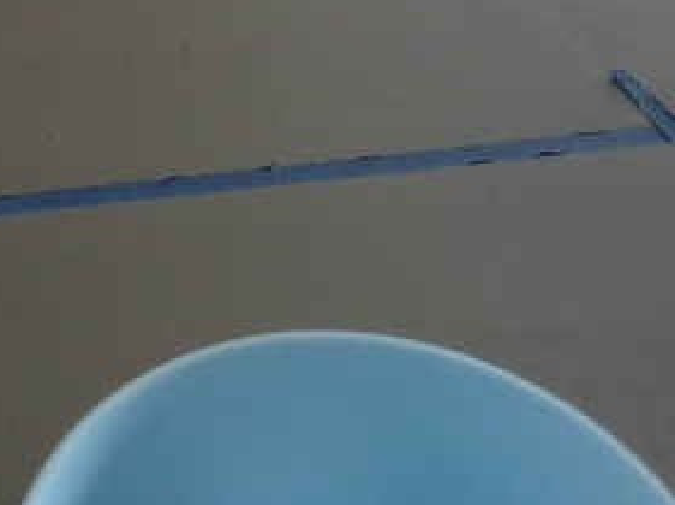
<question>In this picture, how far from the camera is the spot at pixel (231, 49) in centimeters? A rough figure will do. Spell it out.</question>
<answer>thirty-nine centimetres</answer>
<question>Tell me the distance from the viewpoint to the spot at pixel (255, 299). [centimeters] A rough figure will do. Spell it out.</question>
<answer>twenty-eight centimetres</answer>
<question>Find the depth of the spot at pixel (380, 239). [centimeters] A rough figure will do. Spell it out.</question>
<answer>thirty-one centimetres</answer>
